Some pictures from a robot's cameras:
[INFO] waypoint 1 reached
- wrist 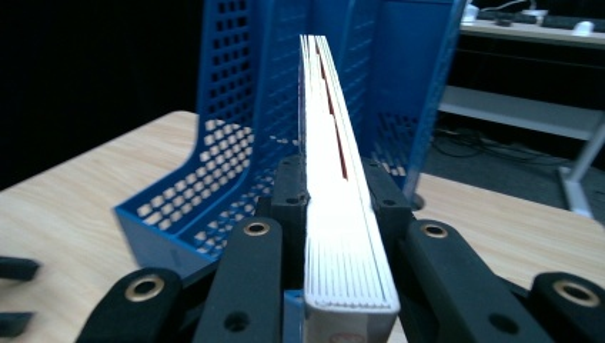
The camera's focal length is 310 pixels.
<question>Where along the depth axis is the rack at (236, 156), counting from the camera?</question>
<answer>It's about 0.451 m away.</answer>
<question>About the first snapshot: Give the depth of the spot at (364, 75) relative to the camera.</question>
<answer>It's about 0.351 m away.</answer>
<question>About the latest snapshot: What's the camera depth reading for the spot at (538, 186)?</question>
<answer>It's 1.499 m away.</answer>
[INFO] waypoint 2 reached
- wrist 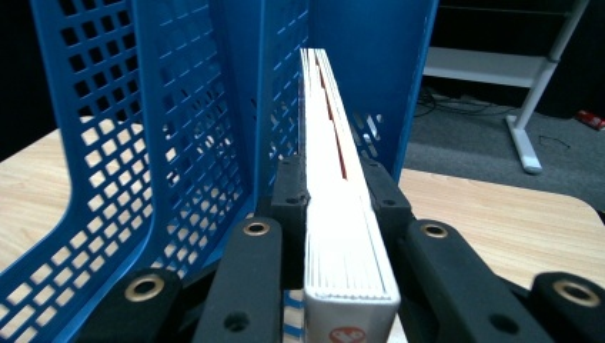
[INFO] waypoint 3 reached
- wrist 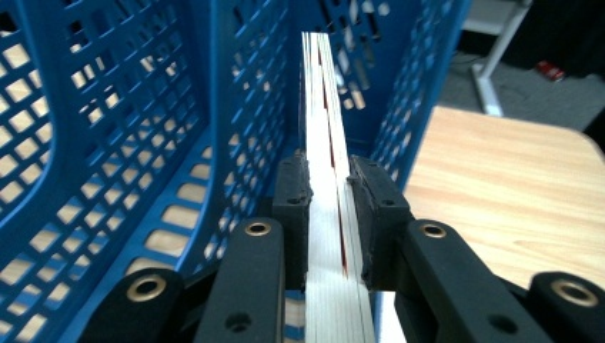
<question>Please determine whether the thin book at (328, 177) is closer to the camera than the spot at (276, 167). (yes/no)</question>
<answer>yes</answer>
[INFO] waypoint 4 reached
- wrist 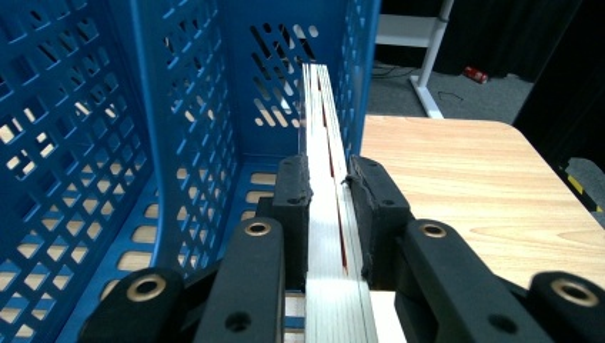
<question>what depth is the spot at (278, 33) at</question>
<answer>Around 0.218 m.</answer>
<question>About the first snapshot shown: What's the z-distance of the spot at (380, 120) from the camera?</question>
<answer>It's 0.392 m away.</answer>
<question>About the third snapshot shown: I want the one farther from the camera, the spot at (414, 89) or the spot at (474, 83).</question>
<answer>My answer is the spot at (474, 83).</answer>
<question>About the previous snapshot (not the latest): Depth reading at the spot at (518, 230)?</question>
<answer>I'd estimate 0.252 m.</answer>
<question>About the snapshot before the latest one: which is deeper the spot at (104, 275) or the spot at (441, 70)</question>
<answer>The spot at (104, 275) is the farther one.</answer>
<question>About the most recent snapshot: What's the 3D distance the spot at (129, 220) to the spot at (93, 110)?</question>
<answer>Approximately 0.092 m.</answer>
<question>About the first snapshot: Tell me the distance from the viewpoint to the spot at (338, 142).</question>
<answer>It's about 0.103 m away.</answer>
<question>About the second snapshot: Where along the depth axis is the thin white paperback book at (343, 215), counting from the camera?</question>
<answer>Close to 0.075 m.</answer>
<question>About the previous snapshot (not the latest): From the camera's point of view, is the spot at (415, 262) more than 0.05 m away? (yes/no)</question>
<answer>yes</answer>
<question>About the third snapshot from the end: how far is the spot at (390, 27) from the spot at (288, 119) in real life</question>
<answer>Around 0.100 m.</answer>
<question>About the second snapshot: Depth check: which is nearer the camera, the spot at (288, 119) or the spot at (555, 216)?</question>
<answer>The spot at (288, 119), it seems.</answer>
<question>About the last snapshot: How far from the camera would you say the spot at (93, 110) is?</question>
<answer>Approximately 0.205 m.</answer>
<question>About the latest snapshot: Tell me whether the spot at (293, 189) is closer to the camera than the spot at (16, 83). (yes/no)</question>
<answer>yes</answer>
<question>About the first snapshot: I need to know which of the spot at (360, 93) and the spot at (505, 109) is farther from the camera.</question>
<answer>The farther one is the spot at (505, 109).</answer>
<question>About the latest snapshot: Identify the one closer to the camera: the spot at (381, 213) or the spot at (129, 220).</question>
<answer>The spot at (381, 213) is nearer.</answer>
